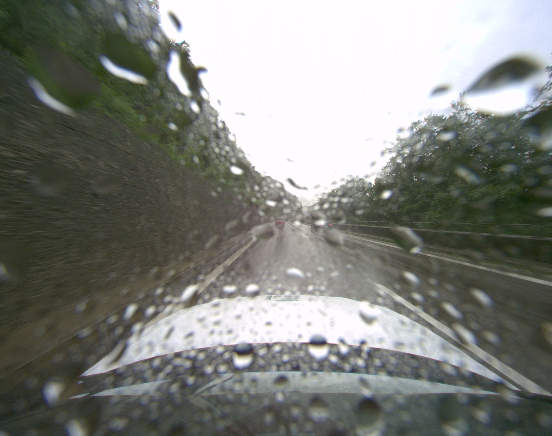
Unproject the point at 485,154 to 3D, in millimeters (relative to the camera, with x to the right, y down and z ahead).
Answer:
(24179, -7284, 24264)

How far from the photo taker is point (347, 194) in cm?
6254

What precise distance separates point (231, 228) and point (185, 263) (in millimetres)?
8516

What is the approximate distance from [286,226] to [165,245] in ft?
96.5

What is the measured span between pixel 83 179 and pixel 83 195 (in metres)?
0.40

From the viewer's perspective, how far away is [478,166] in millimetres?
23872

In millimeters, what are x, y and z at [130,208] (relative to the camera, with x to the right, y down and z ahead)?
(-3744, -215, 5180)

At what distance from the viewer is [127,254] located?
4655 mm

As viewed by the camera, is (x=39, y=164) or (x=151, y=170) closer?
(x=39, y=164)

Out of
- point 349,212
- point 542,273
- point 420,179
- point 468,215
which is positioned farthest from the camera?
point 349,212

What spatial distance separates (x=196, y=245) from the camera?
27.0ft

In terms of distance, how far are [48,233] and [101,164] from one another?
215 cm

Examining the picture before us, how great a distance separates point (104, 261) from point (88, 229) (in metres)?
0.65

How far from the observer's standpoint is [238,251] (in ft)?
31.7

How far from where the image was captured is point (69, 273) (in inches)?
133

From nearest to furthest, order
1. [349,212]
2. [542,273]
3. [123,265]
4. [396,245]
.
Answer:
1. [123,265]
2. [542,273]
3. [396,245]
4. [349,212]

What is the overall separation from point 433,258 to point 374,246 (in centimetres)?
338

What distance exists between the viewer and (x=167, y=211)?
22.1 feet

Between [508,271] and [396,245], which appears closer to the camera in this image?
[508,271]

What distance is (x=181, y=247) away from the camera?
7002 millimetres

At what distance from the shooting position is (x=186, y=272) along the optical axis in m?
5.46

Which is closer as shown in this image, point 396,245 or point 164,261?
point 164,261

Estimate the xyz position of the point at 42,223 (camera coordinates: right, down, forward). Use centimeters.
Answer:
(-369, 10, 321)
